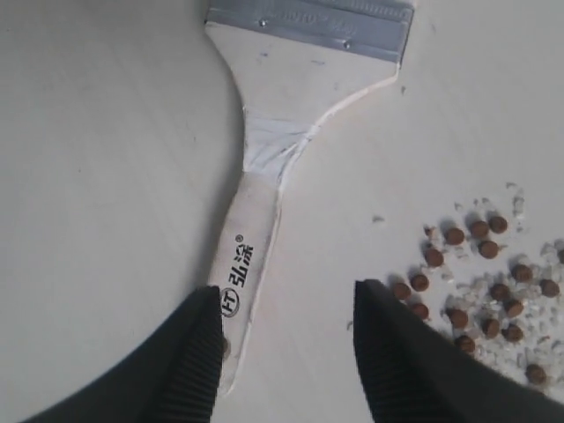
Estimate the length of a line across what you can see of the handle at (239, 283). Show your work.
Actual span: about 2.2 cm
Edge pixels: (209, 277), (257, 288)
Span in pixels = sqrt((257 - 209)^2 + (288 - 277)^2) = 49 px
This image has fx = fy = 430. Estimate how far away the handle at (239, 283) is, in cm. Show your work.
Distance = focal length * actual span / span in pixels = 430 * 2.2 / 49 = 19.3 cm
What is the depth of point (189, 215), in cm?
20.9
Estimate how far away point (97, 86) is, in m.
0.22
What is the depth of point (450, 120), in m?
0.20
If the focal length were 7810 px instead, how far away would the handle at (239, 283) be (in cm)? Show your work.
Distance = focal length * actual span / span in pixels = 7810 * 2.2 / 49 = 350.7 cm
